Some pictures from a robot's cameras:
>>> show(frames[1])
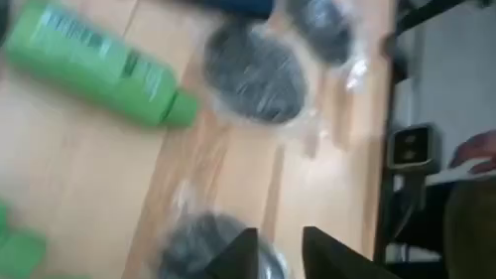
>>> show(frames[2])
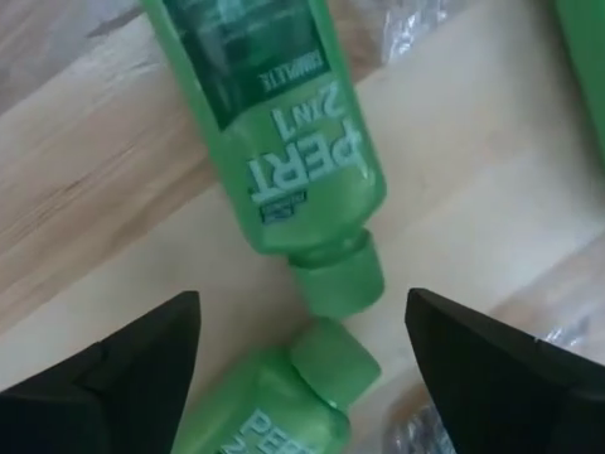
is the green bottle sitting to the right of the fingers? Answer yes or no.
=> No.
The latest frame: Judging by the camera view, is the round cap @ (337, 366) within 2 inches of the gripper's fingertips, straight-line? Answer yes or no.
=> Yes.
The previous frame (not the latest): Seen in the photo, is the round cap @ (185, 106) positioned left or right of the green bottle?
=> Right.
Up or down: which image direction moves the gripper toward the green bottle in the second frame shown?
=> Up.
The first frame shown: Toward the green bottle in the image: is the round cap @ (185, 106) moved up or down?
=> Up.
